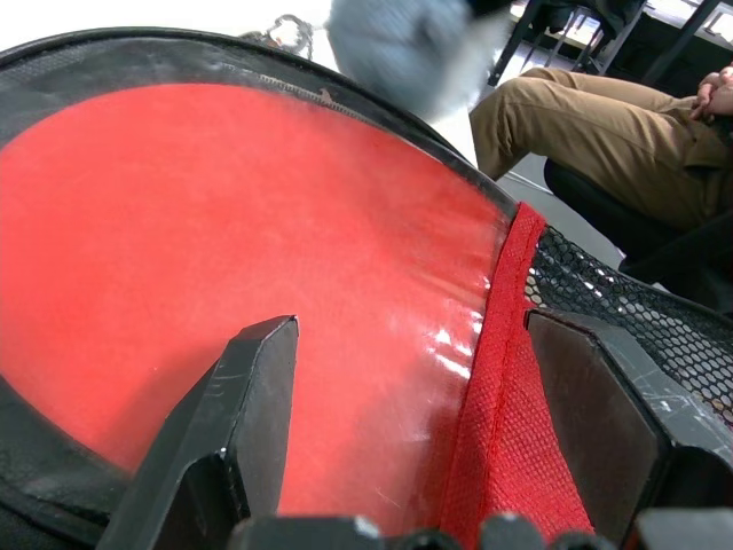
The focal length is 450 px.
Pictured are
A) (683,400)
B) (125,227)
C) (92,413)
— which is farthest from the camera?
(125,227)

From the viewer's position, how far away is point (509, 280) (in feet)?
0.568

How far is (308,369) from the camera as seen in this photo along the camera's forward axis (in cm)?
12.1

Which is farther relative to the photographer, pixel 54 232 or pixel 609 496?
pixel 54 232

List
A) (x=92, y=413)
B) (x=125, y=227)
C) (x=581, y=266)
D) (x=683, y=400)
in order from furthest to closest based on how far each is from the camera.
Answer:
(x=581, y=266) → (x=125, y=227) → (x=92, y=413) → (x=683, y=400)

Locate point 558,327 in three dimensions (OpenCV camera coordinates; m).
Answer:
(0.040, 0.009, 0.094)

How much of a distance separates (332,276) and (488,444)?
0.226ft

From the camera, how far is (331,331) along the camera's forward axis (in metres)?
0.133

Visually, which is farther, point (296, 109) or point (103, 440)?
point (296, 109)

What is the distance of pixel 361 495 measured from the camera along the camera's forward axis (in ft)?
0.343

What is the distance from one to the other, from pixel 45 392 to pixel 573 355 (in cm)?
10.7

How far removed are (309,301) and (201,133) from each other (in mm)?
79

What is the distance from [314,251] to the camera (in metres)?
0.151

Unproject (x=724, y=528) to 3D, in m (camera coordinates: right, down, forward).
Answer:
(0.041, 0.028, 0.050)

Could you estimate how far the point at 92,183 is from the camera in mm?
130

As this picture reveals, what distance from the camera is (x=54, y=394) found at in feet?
0.301

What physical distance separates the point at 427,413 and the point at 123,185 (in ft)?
0.371

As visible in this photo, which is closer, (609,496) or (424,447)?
(609,496)

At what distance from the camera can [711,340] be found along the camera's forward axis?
18.6 centimetres

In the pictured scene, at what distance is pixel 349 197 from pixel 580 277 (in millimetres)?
102

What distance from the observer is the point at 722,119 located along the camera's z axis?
82.1cm

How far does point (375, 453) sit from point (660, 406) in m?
0.067

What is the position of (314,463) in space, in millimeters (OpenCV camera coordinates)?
(-12, 43, 106)
